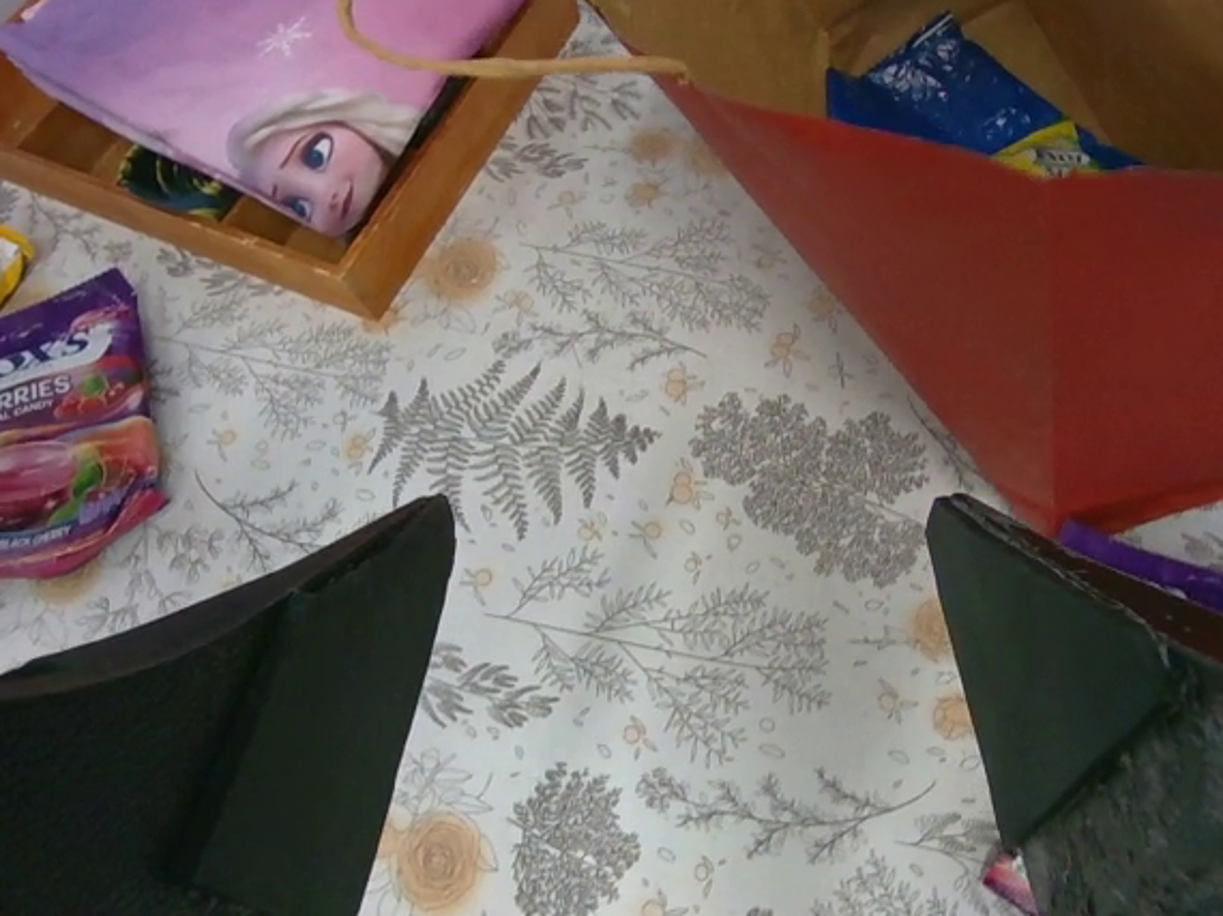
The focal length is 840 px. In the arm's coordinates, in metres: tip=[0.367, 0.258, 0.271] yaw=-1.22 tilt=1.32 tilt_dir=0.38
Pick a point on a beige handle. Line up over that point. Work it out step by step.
Beige handle: at (670, 69)
Where the gripper would land: (755, 699)
Offset right in the image ≈ -0.011 m
Offset up in the image ≈ 0.151 m
Image right, in the arm's axes = (cos(yaw), sin(yaw)) = (cos(-1.22), sin(-1.22)) = (0.344, -0.939)
Image up, in the arm's axes = (-sin(yaw), cos(yaw)) = (0.939, 0.344)
Move = offset right × image right + offset up × image up = -0.011 × (0.344, -0.939) + 0.151 × (0.939, 0.344) = (0.138, 0.062) m
Goal = tip + move = (0.367, 0.258) + (0.138, 0.062) = (0.505, 0.320) m
Distance to move = √(0.138² + 0.062²) = 0.151 m
Lined up already (within 0.02 m)? 0.151 ≥ 0.02, so no
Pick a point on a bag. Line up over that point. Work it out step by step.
Bag: at (1142, 346)
Where the gripper would land: (755, 699)
Offset right in the image ≈ 0.123 m
Offset up in the image ≈ 0.074 m
Image right, in the arm's axes = (cos(yaw), sin(yaw)) = (cos(-1.22), sin(-1.22)) = (0.344, -0.939)
Image up, in the arm's axes = (-sin(yaw), cos(yaw)) = (0.939, 0.344)
Move = offset right × image right + offset up × image up = 0.123 × (0.344, -0.939) + 0.074 × (0.939, 0.344) = (0.112, -0.090) m
Goal = tip + move = (0.367, 0.258) + (0.112, -0.090) = (0.479, 0.168) m
Distance to move = √(0.112² + (-0.090)²) = 0.144 m
Lined up already (within 0.02 m)? 0.144 ≥ 0.02, so no
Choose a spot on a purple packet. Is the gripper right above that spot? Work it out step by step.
Purple packet: at (78, 442)
Where the gripper would land: (755, 699)
Offset right in the image ≈ -0.360 m
Offset up in the image ≈ 0.131 m
Image right, in the arm's axes = (cos(yaw), sin(yaw)) = (cos(-1.22), sin(-1.22)) = (0.344, -0.939)
Image up, in the arm's axes = (-sin(yaw), cos(yaw)) = (0.939, 0.344)
Move = offset right × image right + offset up × image up = -0.360 × (0.344, -0.939) + 0.131 × (0.939, 0.344) = (-0.001, 0.383) m
Goal = tip + move = (0.367, 0.258) + (-0.001, 0.383) = (0.366, 0.641) m
Distance to move = √((-0.001)² + 0.383²) = 0.383 m
Lined up (within 0.02 m)? 0.383 ≥ 0.02, so no
